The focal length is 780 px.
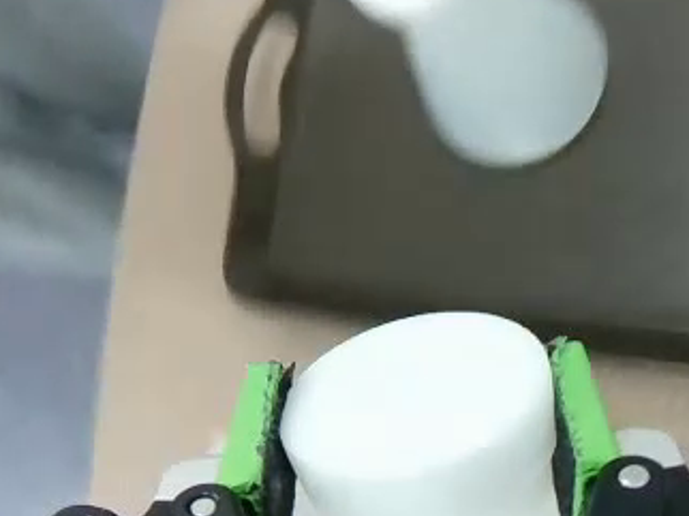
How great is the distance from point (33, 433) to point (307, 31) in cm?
165.2

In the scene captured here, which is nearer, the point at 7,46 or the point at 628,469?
the point at 628,469

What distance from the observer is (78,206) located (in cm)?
97.2

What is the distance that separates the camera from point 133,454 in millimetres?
548

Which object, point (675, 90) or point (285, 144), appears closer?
point (675, 90)

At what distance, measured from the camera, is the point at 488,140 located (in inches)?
15.81

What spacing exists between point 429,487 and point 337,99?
0.40m

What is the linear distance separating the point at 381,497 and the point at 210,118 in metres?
0.45

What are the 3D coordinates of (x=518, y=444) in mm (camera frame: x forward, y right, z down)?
(124, 28, 31)

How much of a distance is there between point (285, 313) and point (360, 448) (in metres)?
0.37

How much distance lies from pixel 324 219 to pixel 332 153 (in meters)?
0.04

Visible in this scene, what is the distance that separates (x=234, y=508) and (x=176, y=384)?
17.40 inches

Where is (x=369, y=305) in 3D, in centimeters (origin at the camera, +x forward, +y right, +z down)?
(45.8, 1.4, 2.8)

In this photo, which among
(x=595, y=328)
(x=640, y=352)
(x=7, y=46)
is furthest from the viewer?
(x=7, y=46)

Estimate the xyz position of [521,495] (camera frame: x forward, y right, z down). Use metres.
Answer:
(0.128, 0.030, 0.042)

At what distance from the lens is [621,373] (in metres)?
0.40

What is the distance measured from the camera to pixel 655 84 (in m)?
0.40

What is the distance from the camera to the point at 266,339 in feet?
1.65

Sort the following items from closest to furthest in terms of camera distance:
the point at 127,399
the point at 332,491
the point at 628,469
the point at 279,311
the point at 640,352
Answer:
the point at 628,469, the point at 332,491, the point at 640,352, the point at 279,311, the point at 127,399

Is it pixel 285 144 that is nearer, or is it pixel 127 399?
pixel 285 144

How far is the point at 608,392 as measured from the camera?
400 millimetres

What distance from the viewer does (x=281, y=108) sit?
510 millimetres

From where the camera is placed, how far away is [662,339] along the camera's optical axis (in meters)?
0.38
